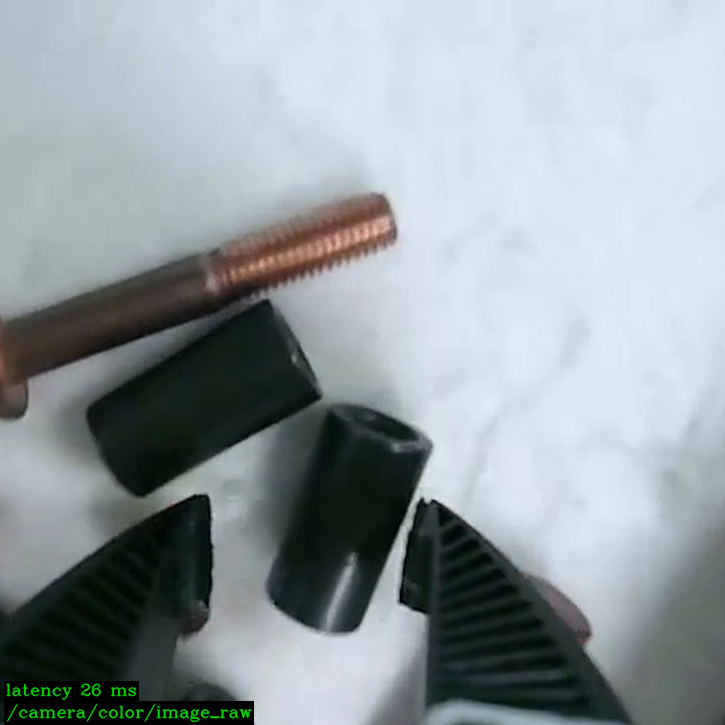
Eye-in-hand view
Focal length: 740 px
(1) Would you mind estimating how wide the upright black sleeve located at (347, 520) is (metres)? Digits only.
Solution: 0.017
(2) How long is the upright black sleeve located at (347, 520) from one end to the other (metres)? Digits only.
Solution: 0.037
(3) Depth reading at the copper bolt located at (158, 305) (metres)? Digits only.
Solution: 0.114
